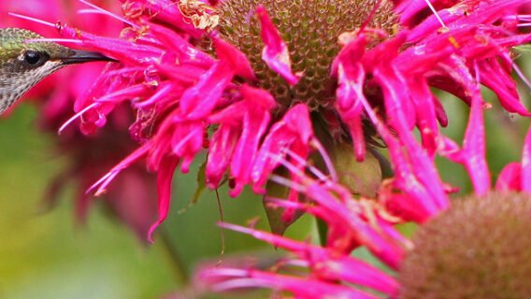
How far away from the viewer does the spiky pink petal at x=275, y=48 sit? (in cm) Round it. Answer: Around 34cm.
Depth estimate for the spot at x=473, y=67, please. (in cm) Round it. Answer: Around 35cm.
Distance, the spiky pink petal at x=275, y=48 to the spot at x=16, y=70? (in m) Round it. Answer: Around 0.08m.
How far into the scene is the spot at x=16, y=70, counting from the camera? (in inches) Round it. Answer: Around 16in.
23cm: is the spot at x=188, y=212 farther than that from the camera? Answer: Yes.
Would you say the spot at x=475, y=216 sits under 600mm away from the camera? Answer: Yes.
